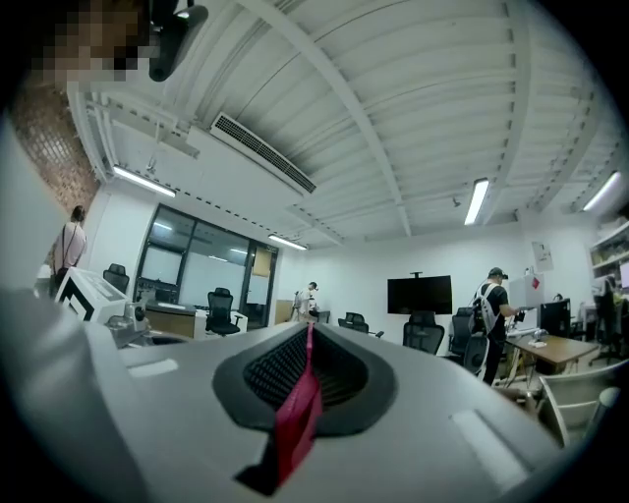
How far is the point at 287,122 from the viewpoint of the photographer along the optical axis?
1.457 metres

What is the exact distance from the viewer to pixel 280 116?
138.4 centimetres

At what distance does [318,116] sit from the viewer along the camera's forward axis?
138.9 cm

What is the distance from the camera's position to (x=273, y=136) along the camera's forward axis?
1.612 metres

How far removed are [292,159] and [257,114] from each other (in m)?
0.748

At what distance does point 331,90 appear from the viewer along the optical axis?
3.697 ft

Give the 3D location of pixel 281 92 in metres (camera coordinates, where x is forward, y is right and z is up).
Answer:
(1.139, -0.329, 1.339)

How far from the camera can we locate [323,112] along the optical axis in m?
1.345

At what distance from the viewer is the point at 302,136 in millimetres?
1622

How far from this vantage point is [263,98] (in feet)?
3.872

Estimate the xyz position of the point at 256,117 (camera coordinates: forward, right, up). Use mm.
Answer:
(1374, -660, 1250)

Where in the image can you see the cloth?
(296, 418)
